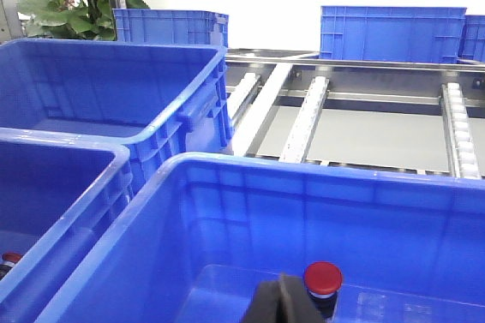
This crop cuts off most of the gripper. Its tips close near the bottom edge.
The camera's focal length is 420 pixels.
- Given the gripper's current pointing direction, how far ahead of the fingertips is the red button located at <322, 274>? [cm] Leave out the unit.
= 27
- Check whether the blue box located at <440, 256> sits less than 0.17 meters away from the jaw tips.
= no
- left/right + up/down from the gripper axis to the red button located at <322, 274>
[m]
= right: 0.05, down: 0.15
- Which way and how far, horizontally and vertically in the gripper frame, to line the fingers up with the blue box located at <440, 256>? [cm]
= right: 17, down: 14
